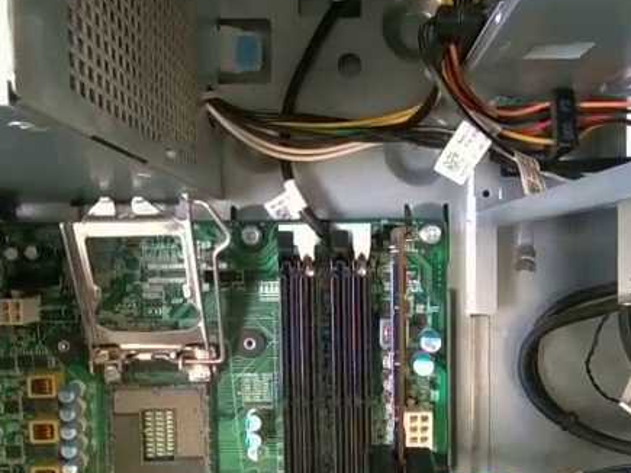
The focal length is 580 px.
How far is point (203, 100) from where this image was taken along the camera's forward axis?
0.712ft

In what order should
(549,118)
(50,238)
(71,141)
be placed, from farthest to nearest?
(50,238), (549,118), (71,141)

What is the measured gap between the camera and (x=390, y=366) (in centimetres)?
22.5

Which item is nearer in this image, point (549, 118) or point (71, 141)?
point (71, 141)

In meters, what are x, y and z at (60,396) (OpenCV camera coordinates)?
(-0.099, 0.063, 0.226)

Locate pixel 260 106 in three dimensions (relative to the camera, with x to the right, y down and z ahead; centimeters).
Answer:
(-2.2, -5.3, 24.4)

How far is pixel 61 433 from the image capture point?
0.750 ft

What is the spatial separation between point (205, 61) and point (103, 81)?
10.1cm

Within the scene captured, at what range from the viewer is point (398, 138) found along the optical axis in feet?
0.752

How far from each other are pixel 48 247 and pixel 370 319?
131mm

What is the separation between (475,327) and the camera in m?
0.240

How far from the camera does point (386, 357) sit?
225 mm

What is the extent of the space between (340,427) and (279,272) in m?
0.066

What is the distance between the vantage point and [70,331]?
0.234 m

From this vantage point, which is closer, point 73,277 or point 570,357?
point 73,277

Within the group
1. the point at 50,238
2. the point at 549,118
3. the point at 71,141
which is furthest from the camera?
the point at 50,238

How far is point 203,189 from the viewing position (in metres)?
0.212

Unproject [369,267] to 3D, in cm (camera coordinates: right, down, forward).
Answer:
(2.1, 1.2, 22.6)

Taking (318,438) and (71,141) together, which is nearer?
(71,141)

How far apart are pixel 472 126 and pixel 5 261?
0.188 meters

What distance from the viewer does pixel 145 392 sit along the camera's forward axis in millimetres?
231

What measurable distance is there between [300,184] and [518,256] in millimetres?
92

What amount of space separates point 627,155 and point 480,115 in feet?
0.255
